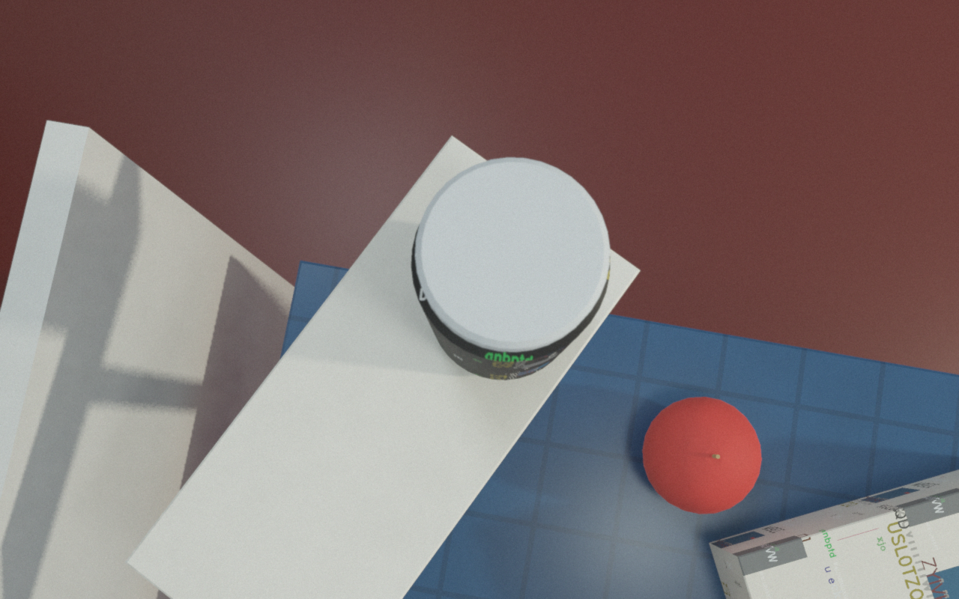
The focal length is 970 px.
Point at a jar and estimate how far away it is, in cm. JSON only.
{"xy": [510, 266], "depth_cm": 29.2}
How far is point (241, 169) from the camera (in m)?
1.38
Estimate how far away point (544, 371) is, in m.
0.42
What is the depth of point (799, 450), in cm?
66.5
